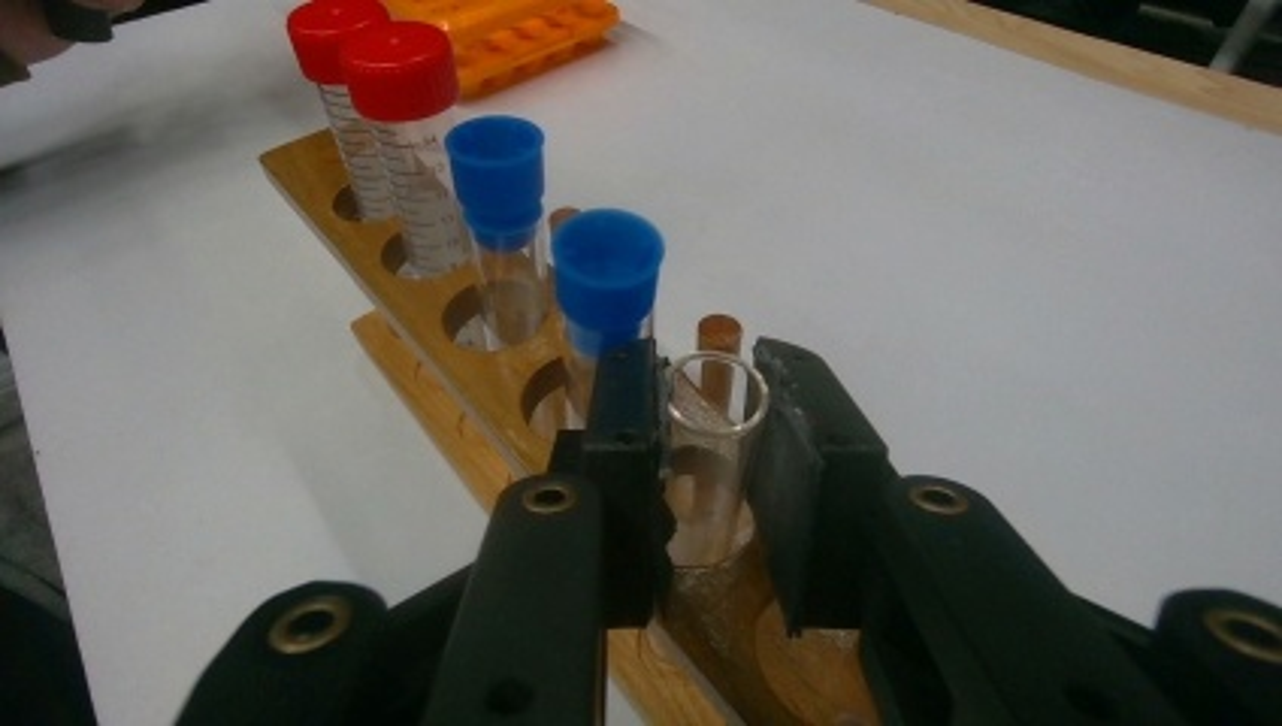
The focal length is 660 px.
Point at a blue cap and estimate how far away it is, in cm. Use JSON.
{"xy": [491, 143], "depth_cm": 11.1}
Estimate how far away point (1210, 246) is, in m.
0.264
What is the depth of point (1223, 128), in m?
0.315
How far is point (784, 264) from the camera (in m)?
0.272
